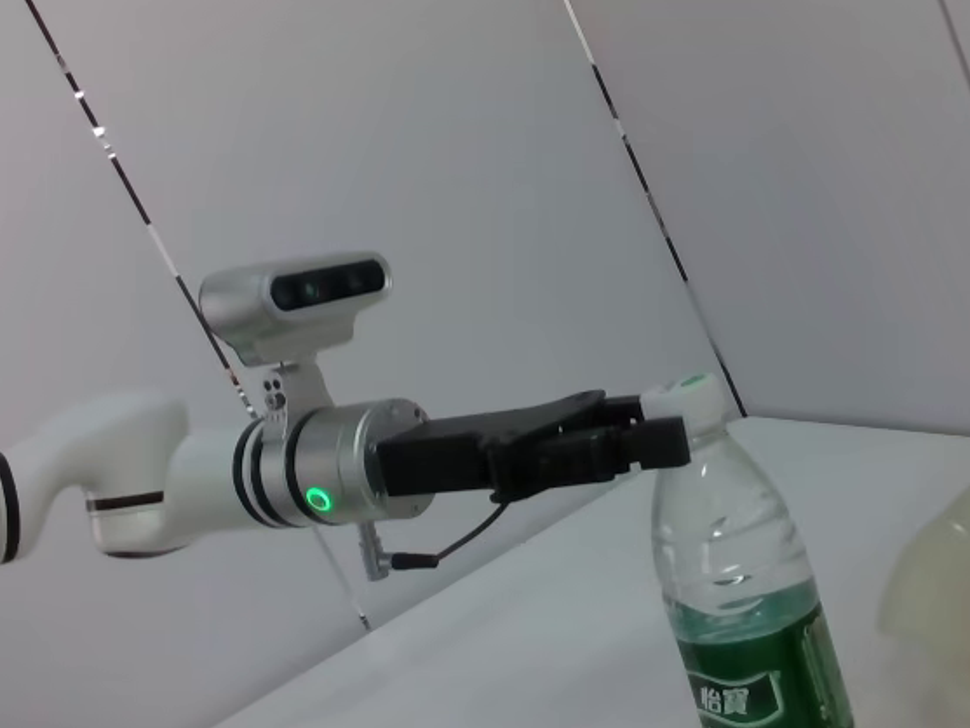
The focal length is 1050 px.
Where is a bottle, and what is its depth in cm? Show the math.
Location: (744, 612)
Endpoints: (672, 625), (814, 585)
Span in the image = sqrt((814 - 672)**2 + (625 - 585)**2) = 148 px
True span ~ 5.4 cm
Distance from the camera = focal length * true span / span in the image = 1050 * 5.4 / 148 = 38.3 cm
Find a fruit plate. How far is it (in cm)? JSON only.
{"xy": [956, 603], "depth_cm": 46.6}
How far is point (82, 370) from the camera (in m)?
0.825
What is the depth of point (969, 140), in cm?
61.0
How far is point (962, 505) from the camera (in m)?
0.502
